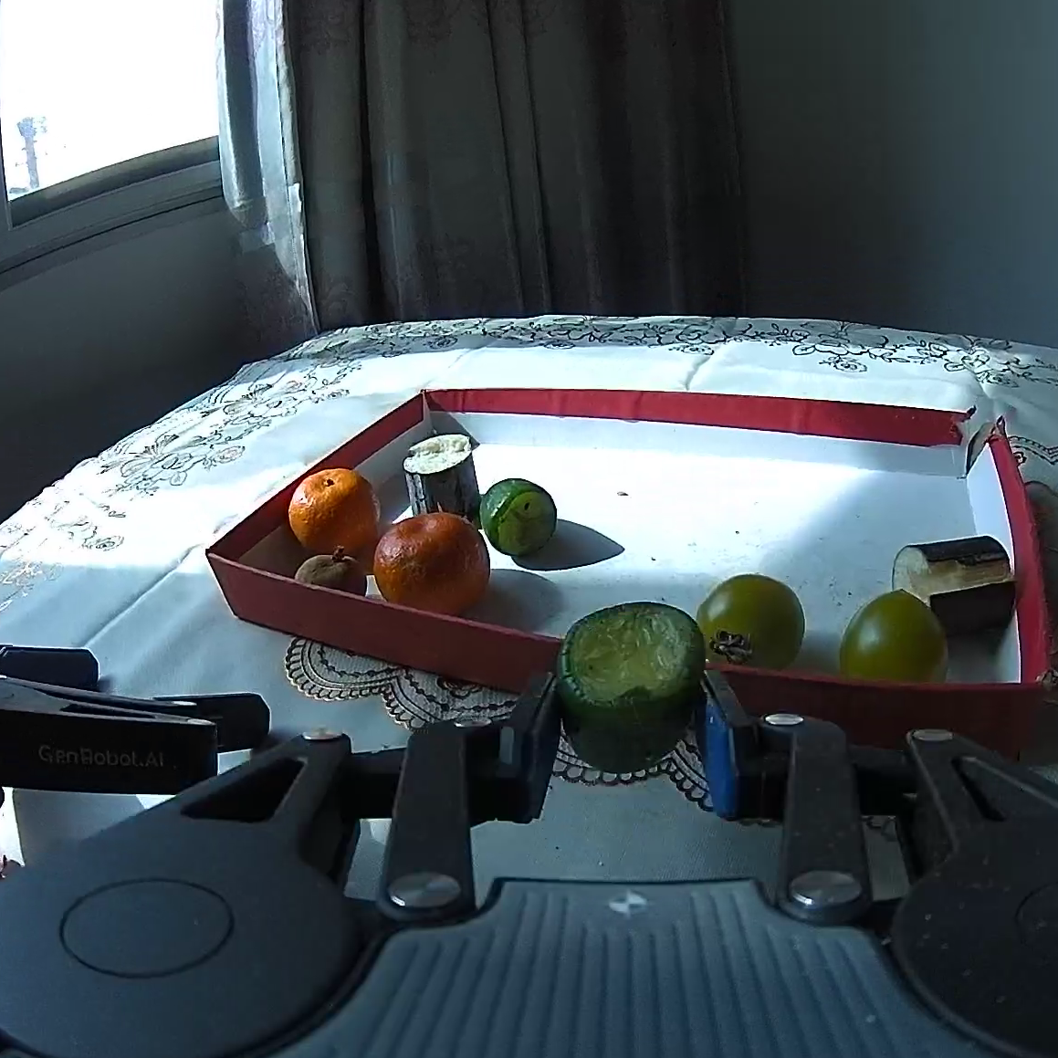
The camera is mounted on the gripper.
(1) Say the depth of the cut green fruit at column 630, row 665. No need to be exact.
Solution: 13 centimetres
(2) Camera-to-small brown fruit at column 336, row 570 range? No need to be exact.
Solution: 25 centimetres
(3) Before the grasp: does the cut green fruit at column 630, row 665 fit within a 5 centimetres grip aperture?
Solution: yes
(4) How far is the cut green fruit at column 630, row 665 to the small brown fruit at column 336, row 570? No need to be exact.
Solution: 17 centimetres
